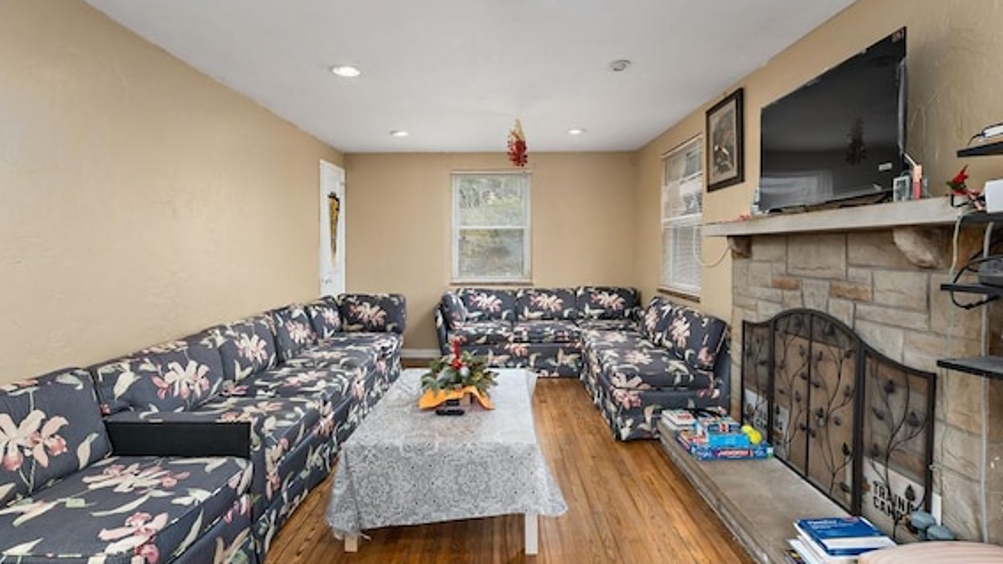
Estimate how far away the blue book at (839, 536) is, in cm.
180.8
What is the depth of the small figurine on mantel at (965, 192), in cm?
146.8
